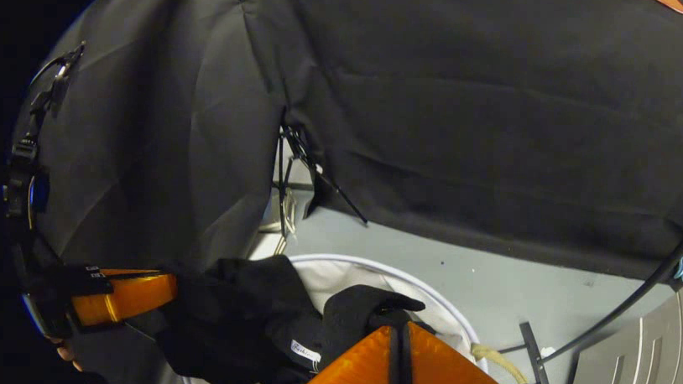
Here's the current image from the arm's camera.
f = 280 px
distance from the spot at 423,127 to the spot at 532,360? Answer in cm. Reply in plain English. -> The 3D distance between the spot at 423,127 and the spot at 532,360 comes to 89.1 cm.
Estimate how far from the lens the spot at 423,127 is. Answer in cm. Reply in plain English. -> The distance from the camera to the spot at 423,127 is 77.2 cm.
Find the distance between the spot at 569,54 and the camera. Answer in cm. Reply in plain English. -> The spot at 569,54 appears at a camera distance of 37.6 cm.
